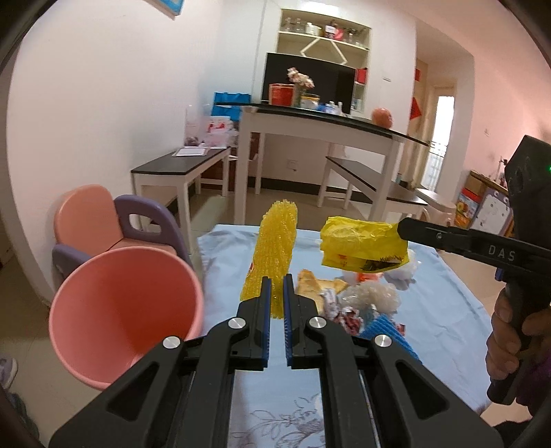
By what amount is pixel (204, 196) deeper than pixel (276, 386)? approximately 1.57 metres
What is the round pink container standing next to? The round pink container stands next to the light blue table.
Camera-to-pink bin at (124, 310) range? approximately 0.27 metres
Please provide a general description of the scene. The scene shows an indoor room in which two black grippers hold yellow items above a light blue table scattered with crumpled, wrapper-like items. A round pink container and two chairs are on the left, and a hand is visible at the right edge. White-framed tables and shelves holding assorted objects occupy the background.
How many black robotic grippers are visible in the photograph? Two black robotic grippers are visible.
